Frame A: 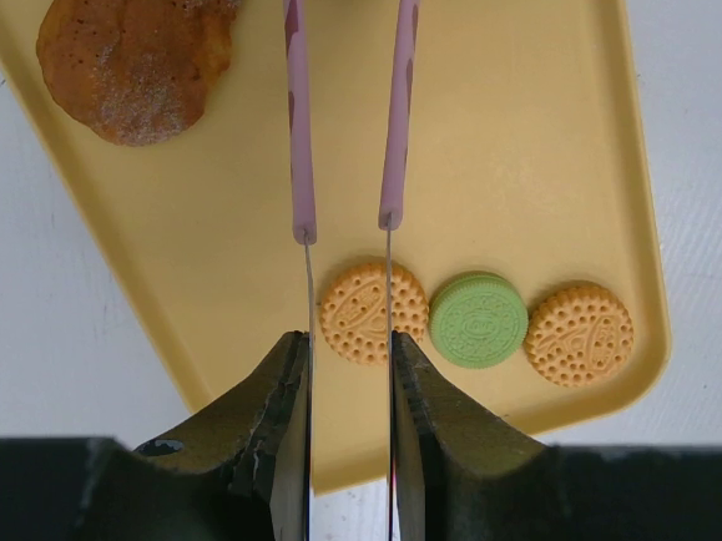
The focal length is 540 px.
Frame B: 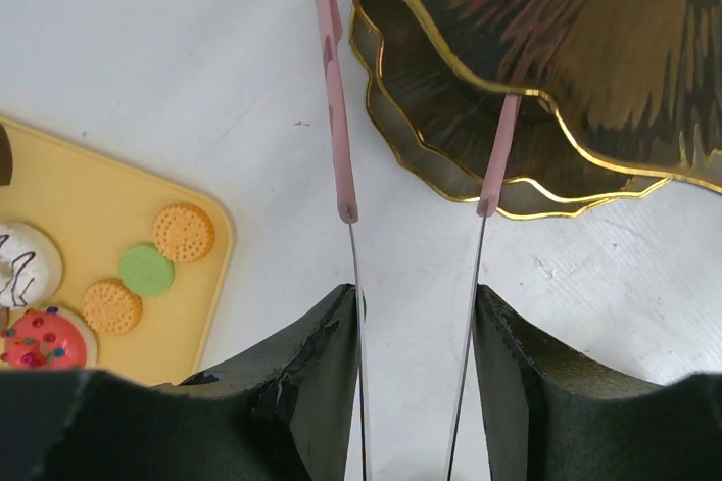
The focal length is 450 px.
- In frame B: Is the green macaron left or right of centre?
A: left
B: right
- A
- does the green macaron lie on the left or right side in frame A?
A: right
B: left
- A
